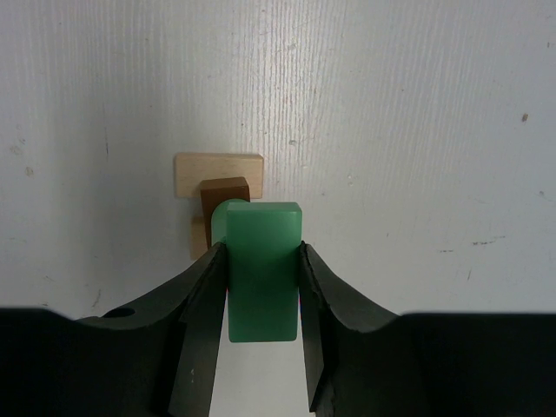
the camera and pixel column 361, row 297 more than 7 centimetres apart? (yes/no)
Yes

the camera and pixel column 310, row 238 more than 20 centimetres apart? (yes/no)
Yes

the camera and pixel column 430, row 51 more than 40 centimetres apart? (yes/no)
No

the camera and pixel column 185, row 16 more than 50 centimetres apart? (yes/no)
No

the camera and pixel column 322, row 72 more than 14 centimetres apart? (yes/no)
Yes

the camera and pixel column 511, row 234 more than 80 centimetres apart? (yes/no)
No

